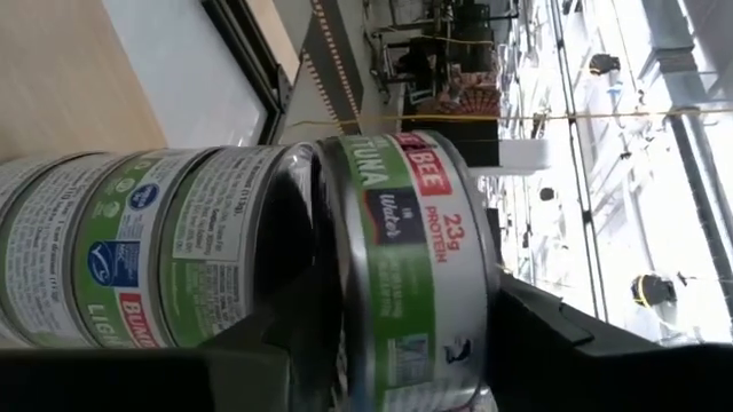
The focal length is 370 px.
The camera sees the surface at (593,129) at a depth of 388 cm.
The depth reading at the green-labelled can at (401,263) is 8 cm.
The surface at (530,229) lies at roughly 448 cm from the camera.
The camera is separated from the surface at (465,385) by 8 cm.
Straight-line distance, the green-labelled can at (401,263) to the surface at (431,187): 2 cm.
